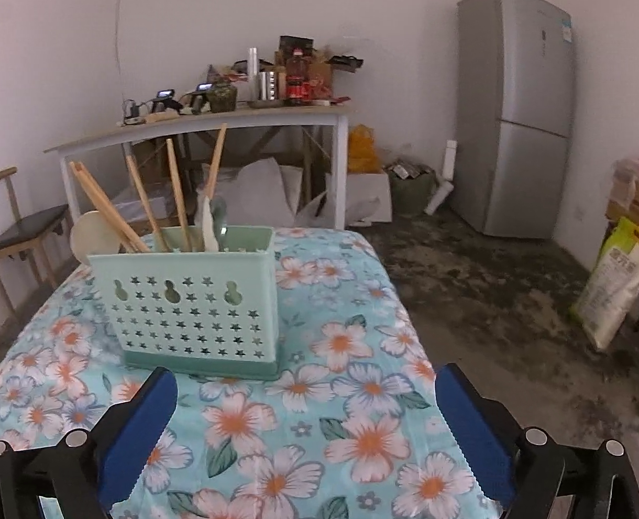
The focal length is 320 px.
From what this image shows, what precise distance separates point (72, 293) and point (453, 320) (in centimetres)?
118.8

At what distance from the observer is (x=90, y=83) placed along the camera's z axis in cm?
153.4

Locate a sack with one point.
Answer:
(614,289)

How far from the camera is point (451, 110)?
1.972m

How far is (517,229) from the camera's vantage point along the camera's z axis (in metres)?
1.767

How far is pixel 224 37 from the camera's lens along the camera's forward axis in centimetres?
174.8

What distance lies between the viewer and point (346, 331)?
0.348 m

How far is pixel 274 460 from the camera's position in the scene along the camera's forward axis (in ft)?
0.715

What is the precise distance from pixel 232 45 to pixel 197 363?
2.202 metres

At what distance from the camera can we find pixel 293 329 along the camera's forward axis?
35.6cm

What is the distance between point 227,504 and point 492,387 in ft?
3.062

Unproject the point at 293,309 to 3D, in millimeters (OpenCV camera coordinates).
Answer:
(-32, 60, 383)

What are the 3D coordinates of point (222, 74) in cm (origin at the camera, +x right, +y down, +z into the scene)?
(-54.1, -107.0, 156.6)

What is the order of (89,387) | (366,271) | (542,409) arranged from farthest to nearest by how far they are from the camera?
(542,409) → (366,271) → (89,387)

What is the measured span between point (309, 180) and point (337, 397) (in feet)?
4.982

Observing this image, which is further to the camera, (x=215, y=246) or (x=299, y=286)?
(x=299, y=286)

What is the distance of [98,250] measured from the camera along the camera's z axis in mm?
276

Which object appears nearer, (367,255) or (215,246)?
(215,246)
